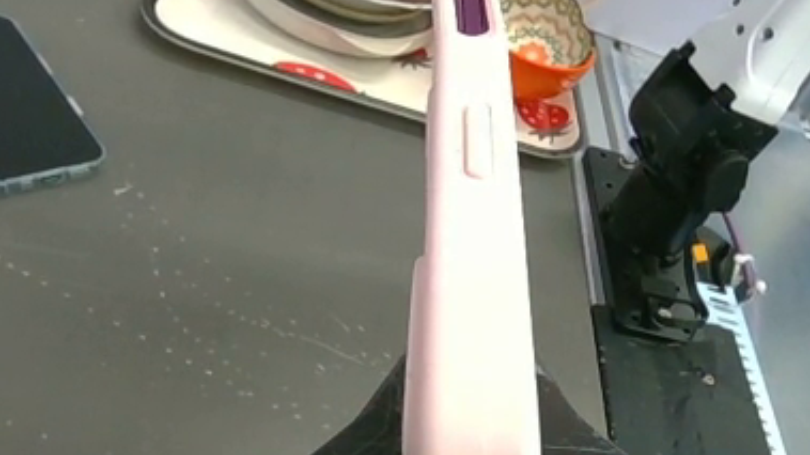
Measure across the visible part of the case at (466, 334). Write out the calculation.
Physical span ≈ 1.3 cm
Endpoints: (408, 337), (532, 331)
Span in pixels = √((532 − 408)² + (337 − 331)²) = 124 px
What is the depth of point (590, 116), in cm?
75.4
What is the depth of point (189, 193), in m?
0.511
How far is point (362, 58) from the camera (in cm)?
66.9
